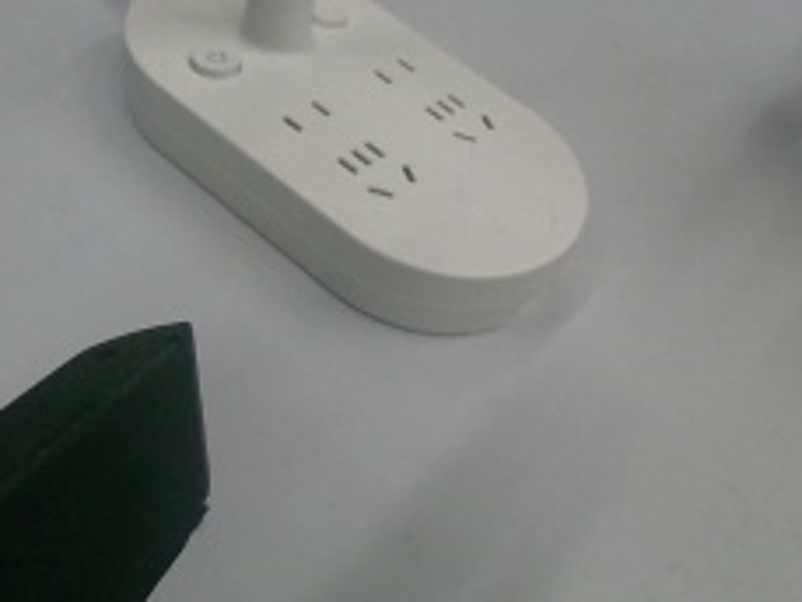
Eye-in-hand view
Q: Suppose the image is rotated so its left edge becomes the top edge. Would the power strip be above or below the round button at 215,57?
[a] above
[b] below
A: [b] below
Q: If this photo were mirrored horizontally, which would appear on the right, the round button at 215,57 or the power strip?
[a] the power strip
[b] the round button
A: [b] the round button
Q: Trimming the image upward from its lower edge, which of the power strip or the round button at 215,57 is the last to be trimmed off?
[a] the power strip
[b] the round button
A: [b] the round button
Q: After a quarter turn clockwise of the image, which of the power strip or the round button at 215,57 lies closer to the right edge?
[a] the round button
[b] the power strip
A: [a] the round button
